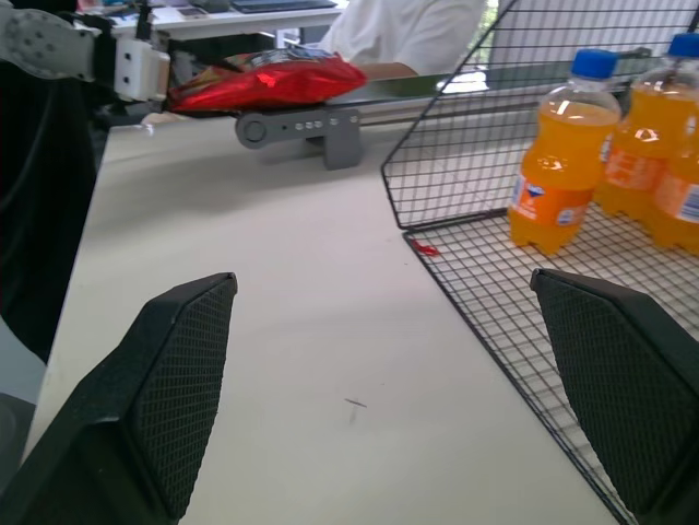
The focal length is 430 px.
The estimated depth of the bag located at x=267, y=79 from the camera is 43.8cm.
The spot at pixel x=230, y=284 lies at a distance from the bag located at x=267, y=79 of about 39.7cm.
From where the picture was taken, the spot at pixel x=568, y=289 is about 8.7cm away.
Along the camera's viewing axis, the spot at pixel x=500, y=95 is 53.7cm out.
